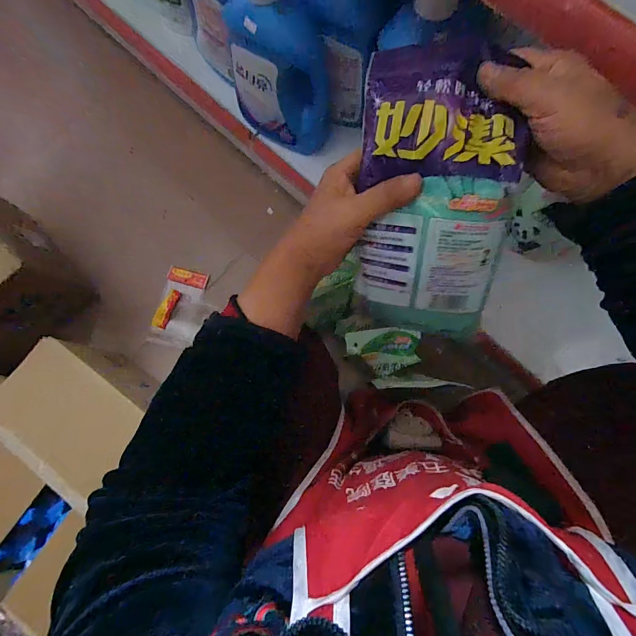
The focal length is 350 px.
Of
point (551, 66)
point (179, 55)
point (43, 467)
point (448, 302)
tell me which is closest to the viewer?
point (551, 66)

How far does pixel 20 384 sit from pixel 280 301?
52.4cm

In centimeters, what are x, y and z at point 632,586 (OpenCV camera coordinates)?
(16.2, 13.9, 18.0)

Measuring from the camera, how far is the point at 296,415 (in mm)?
394

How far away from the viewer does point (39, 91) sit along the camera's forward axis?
0.924 m

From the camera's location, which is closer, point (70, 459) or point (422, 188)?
point (422, 188)

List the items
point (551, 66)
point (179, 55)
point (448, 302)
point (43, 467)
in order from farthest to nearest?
point (179, 55)
point (43, 467)
point (448, 302)
point (551, 66)

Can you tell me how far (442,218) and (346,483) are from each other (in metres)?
0.269

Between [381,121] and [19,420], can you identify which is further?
[19,420]

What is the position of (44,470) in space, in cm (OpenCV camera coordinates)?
(-41.9, 23.4, 53.5)

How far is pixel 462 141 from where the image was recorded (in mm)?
253

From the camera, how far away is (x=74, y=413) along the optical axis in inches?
22.18

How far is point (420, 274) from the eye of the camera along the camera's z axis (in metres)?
0.297

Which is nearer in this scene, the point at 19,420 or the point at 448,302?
the point at 448,302

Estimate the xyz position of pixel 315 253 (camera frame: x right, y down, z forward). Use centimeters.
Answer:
(-0.2, -5.5, 29.7)

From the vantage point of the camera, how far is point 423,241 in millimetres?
284

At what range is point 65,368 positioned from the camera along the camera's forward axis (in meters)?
0.571

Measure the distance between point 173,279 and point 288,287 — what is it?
2.036 ft

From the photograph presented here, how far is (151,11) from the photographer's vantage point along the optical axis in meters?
0.808

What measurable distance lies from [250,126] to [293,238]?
572mm

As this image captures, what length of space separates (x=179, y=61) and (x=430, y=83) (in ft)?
2.715

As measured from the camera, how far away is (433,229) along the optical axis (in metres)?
0.276

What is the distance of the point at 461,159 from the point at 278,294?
0.172 meters
